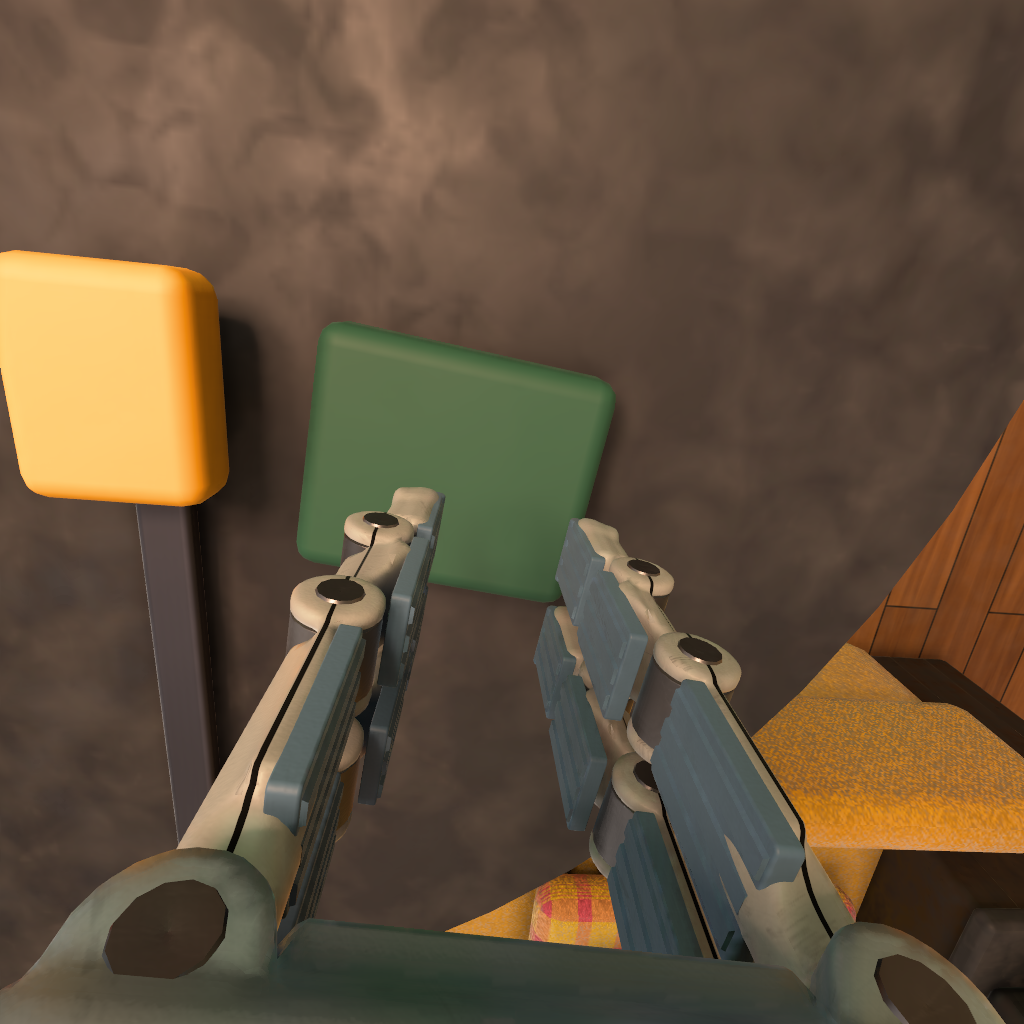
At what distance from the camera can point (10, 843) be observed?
0.34m

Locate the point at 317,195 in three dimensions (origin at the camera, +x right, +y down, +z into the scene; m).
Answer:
(-0.081, -0.132, 0.239)

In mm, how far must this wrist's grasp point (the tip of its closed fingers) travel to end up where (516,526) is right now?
115

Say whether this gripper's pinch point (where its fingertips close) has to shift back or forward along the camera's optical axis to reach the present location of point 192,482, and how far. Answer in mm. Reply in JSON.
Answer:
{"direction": "forward", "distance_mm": 75}

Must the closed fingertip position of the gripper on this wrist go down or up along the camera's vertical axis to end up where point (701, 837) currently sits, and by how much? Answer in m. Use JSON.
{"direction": "down", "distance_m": 0.018}

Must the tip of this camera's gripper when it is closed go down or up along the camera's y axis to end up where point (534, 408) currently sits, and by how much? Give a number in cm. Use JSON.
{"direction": "up", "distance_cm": 7.0}

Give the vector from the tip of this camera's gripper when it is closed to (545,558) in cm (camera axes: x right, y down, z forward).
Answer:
(2.0, -0.5, 11.9)

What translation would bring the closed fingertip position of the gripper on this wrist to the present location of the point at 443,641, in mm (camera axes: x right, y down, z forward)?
(-32, 44, 165)

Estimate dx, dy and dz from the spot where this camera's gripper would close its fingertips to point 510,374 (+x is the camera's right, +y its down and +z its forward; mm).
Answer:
(4, -84, 92)

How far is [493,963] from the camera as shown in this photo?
48 mm

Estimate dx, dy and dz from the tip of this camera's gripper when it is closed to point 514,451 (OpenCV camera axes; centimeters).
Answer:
(0.6, -5.3, 10.2)

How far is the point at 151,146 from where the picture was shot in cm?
23.0

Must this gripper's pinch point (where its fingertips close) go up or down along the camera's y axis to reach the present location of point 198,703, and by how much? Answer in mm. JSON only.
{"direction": "down", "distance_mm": 71}

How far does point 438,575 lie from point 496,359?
0.331 feet

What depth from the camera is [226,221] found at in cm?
24.0

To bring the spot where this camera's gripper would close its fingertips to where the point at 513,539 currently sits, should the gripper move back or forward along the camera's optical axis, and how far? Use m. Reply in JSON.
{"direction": "forward", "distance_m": 0.115}

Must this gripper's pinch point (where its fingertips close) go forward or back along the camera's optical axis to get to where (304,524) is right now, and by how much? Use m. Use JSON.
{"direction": "forward", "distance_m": 0.109}

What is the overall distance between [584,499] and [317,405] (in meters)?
0.12

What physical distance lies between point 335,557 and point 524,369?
119 millimetres

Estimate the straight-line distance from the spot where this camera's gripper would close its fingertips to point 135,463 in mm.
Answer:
159
